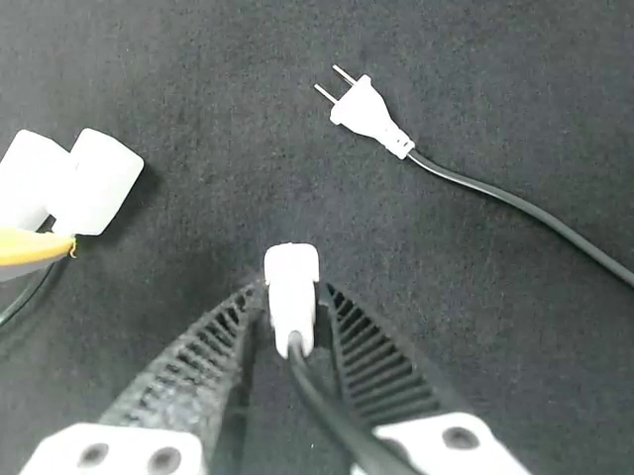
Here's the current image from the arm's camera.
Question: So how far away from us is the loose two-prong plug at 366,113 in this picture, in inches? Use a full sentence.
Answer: In this image, the depth of the loose two-prong plug at 366,113 is roughly 8.1 inches.

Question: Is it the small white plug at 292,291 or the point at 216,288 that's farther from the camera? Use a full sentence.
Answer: Comparing how far the small white plug at 292,291 and the point at 216,288 are from the camera, the farther is the point at 216,288.

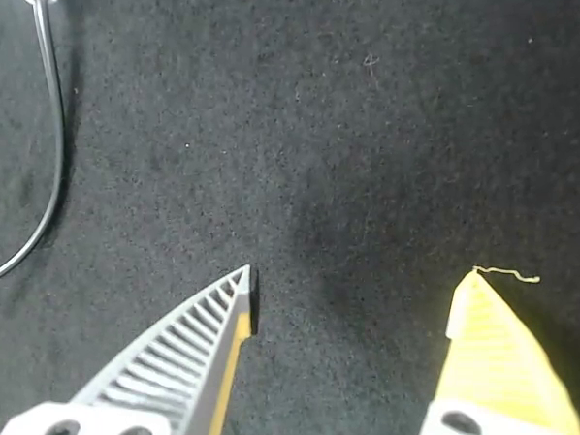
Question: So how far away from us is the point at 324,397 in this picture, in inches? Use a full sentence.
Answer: In this image, the depth of the point at 324,397 is roughly 6.1 inches.

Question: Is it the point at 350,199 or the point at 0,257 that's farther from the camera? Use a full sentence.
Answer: Comparing how far the point at 350,199 and the point at 0,257 are from the camera, the farther is the point at 0,257.

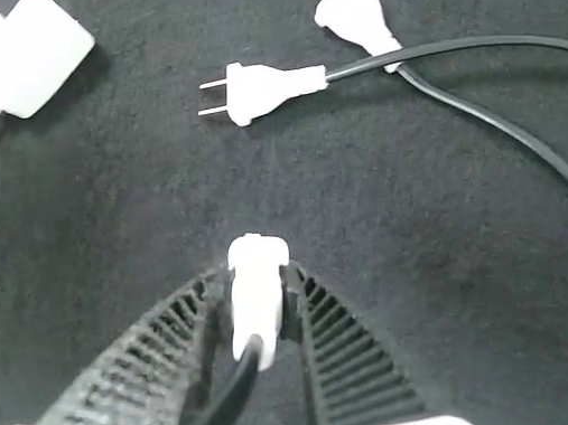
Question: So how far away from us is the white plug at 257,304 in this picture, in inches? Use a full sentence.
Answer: In this image, the depth of the white plug at 257,304 is roughly 4.7 inches.

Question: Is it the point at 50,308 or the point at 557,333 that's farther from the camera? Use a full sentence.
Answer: Comparing how far the point at 50,308 and the point at 557,333 are from the camera, the farther is the point at 50,308.

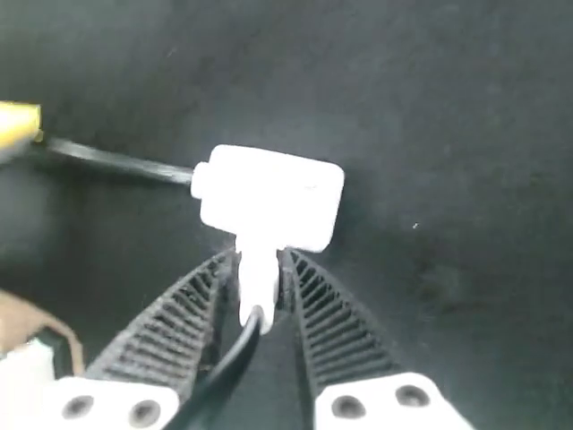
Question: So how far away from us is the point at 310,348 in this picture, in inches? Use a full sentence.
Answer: In this image, the depth of the point at 310,348 is roughly 3.6 inches.

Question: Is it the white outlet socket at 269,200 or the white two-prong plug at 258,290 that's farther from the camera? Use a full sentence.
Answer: Comparing how far the white outlet socket at 269,200 and the white two-prong plug at 258,290 are from the camera, the farther is the white outlet socket.

